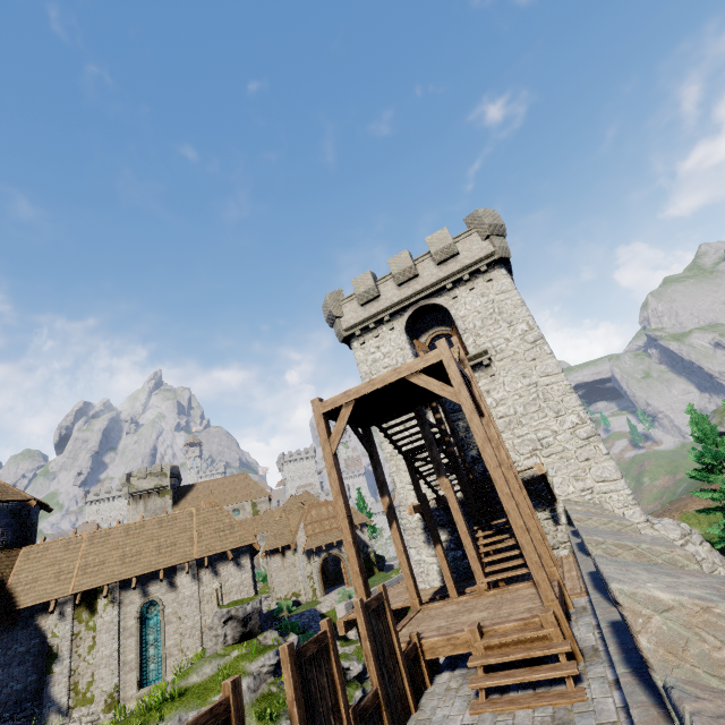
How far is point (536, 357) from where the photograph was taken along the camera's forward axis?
17594mm

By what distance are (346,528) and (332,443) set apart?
213cm

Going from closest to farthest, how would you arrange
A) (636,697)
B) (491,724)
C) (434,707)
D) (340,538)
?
(636,697) < (491,724) < (434,707) < (340,538)

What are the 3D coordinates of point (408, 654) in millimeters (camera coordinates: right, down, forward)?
(883, 5617, 6980)

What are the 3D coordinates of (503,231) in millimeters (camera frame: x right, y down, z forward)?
(7787, -7224, 20016)

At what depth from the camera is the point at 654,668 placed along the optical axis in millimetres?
2803

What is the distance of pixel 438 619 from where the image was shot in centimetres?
888

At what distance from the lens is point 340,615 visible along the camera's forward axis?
97.0 ft

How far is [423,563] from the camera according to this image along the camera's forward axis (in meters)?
16.8

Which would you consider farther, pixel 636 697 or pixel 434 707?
pixel 434 707

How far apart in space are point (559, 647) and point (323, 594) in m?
38.5

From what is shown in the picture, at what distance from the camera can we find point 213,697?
1464cm

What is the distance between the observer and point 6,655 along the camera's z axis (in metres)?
17.7

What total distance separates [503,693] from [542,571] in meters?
2.08

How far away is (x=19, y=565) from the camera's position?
20.0 m

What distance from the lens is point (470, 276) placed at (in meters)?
20.3

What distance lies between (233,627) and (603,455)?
19165mm

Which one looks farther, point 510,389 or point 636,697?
point 510,389

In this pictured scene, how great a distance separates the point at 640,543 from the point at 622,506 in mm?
11714

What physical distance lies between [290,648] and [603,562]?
3.84 metres

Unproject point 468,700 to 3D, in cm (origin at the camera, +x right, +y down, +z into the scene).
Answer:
(183, 584, 626)

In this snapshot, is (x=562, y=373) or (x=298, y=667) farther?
(x=562, y=373)

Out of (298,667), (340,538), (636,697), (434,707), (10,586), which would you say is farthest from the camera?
(340,538)
